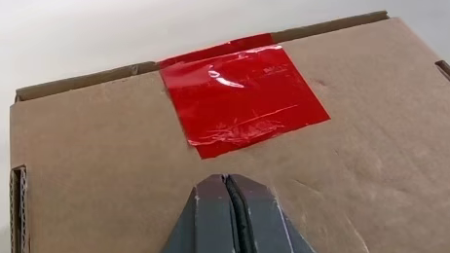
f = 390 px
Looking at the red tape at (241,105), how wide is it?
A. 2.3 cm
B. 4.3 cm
B
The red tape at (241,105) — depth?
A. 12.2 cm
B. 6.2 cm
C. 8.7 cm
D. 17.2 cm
A
